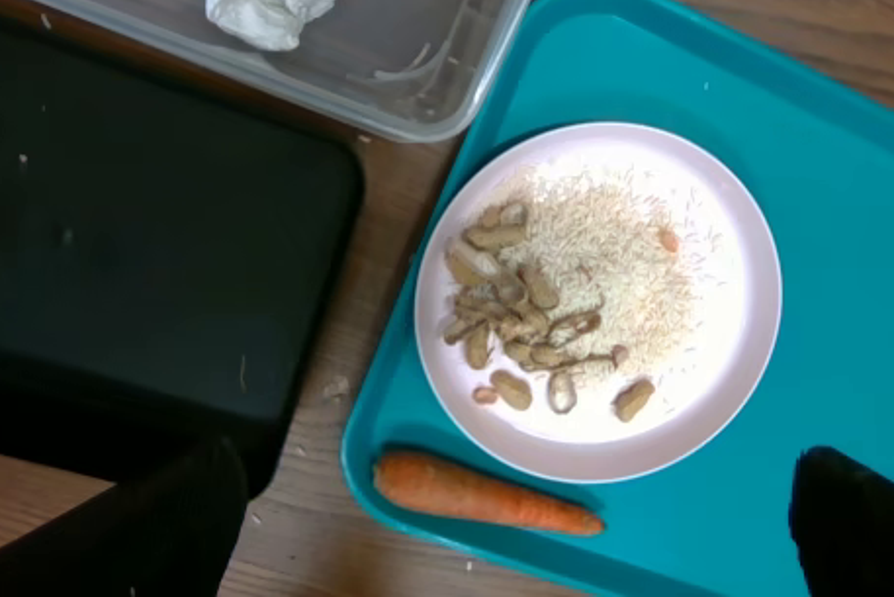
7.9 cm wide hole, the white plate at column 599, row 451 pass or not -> Nope
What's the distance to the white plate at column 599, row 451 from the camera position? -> 0.343 m
